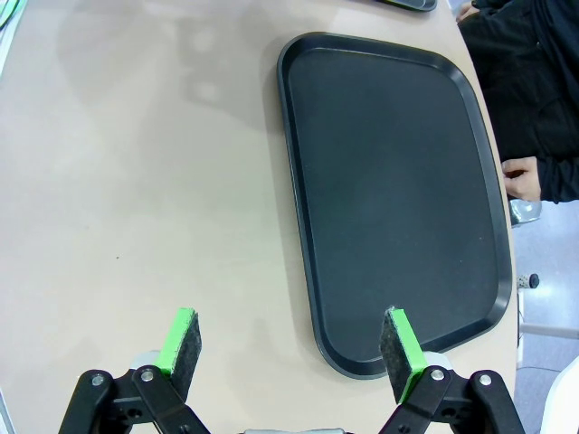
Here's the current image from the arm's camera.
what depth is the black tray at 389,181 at Around 31.3 centimetres.
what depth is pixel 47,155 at Around 23.0 centimetres.
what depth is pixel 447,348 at Around 30.0 centimetres.
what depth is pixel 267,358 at Around 26.3 centimetres.
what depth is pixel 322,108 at Around 30.3 centimetres.
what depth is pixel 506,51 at Around 41.7 centimetres.
